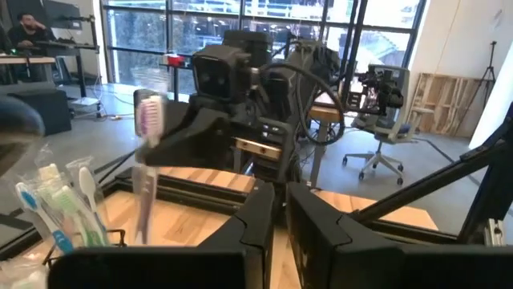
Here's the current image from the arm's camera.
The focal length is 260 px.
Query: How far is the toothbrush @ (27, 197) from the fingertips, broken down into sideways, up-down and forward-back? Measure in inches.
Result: 9.4 left, 3.1 down, 4.9 forward
